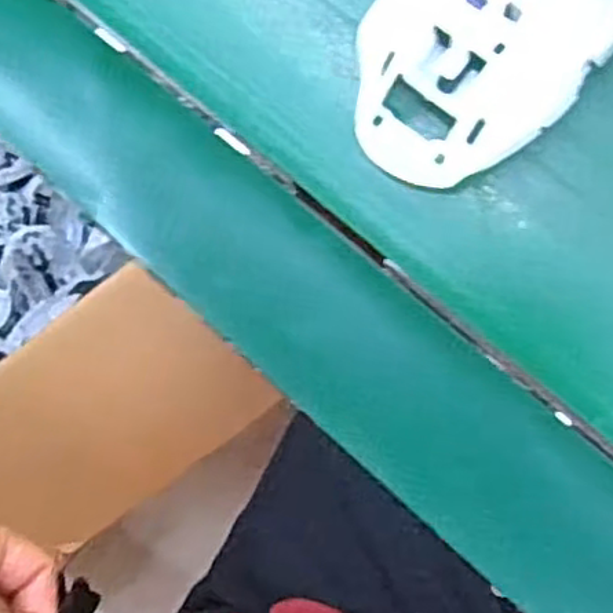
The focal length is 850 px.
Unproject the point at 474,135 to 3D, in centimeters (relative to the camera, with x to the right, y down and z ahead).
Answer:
(5.0, -5.1, 24.5)

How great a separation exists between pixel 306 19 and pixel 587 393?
149 millimetres

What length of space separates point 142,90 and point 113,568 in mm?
835

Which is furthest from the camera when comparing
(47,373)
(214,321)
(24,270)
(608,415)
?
(24,270)

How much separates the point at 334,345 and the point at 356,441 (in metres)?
0.031

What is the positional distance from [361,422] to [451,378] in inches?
1.22

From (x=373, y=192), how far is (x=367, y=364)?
0.054 m

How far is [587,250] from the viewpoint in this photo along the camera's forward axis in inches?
9.98

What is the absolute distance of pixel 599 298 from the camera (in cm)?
25.3

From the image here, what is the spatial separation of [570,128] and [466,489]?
115 mm

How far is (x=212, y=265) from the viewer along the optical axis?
0.275 meters

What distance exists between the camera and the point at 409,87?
25.1 centimetres

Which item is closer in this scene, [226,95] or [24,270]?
[226,95]

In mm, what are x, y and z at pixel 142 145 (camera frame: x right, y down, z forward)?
(-55, -54, 284)

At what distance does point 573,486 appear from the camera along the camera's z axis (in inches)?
9.90

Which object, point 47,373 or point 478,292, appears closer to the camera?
point 478,292

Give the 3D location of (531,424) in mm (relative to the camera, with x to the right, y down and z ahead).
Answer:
(68, 36, 256)

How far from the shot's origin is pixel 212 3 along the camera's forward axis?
0.936ft

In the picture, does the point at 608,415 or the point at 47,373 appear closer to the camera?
the point at 608,415

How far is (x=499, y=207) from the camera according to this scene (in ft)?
0.845

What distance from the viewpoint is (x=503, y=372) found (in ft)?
0.848

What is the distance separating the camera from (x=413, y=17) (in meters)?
0.240

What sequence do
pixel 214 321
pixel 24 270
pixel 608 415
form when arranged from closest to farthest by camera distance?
pixel 608 415
pixel 214 321
pixel 24 270
